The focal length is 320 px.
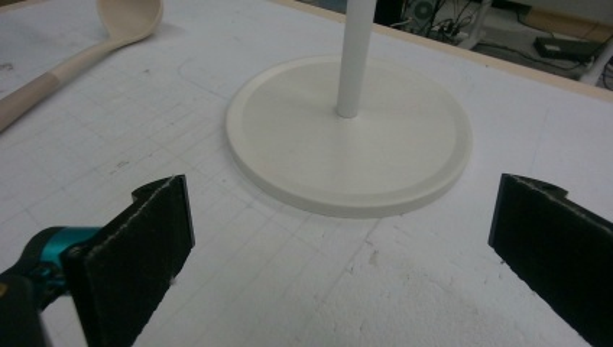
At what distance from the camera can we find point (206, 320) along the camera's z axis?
16.4 cm

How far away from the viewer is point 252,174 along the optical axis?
0.740 feet

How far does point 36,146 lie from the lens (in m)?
0.26

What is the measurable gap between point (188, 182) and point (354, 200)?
0.12 meters

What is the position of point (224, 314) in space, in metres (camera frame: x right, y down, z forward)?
(-0.043, 0.075, 0.166)

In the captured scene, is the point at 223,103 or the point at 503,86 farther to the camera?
the point at 503,86

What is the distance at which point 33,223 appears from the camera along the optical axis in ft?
0.67

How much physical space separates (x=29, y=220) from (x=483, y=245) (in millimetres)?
294

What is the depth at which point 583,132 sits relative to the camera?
10.85 inches

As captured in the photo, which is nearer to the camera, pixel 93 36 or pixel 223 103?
pixel 223 103

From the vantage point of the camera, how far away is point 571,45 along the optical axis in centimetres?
173.0

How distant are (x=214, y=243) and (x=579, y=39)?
7.946 feet

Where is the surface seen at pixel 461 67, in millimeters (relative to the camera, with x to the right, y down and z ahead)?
(175, -119, 352)

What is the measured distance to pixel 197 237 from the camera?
197 millimetres

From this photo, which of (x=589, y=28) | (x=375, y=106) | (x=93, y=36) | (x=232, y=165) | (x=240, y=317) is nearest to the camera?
(x=240, y=317)

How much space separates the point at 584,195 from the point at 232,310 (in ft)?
0.83

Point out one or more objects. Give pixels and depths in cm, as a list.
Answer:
- ladle [87,49]: 33.8 cm

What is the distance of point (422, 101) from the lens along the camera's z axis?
28.6 cm
